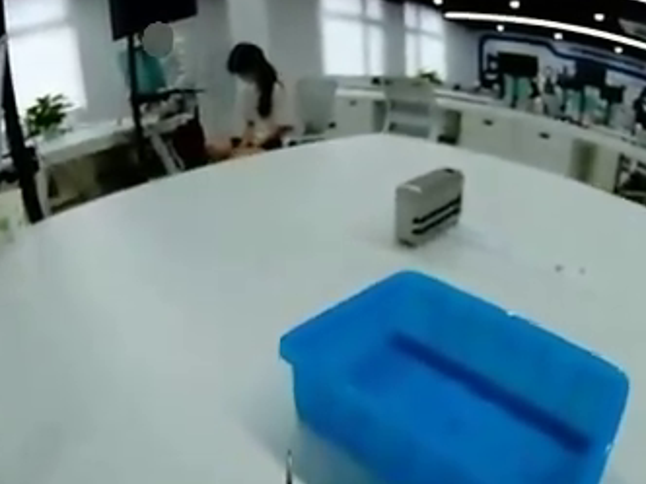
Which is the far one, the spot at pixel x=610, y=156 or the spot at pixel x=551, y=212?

Probably the spot at pixel x=610, y=156.

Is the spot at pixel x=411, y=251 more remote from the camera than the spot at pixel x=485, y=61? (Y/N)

N.

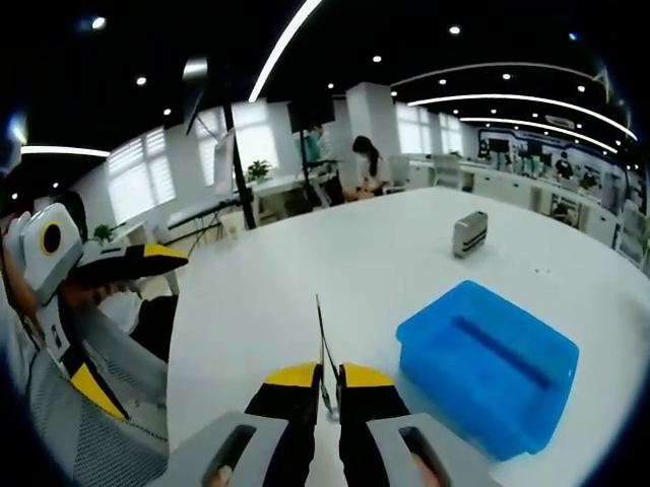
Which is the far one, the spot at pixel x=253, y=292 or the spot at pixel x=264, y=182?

Probably the spot at pixel x=264, y=182.

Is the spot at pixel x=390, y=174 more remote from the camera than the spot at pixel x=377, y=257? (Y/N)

Y.

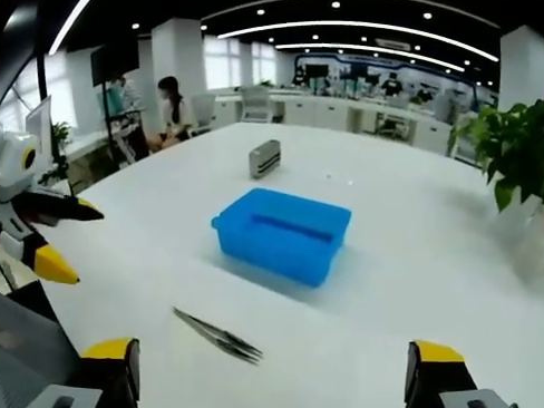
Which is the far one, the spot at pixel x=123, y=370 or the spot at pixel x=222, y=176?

Probably the spot at pixel x=222, y=176.

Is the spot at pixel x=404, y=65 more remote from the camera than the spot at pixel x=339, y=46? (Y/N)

N.

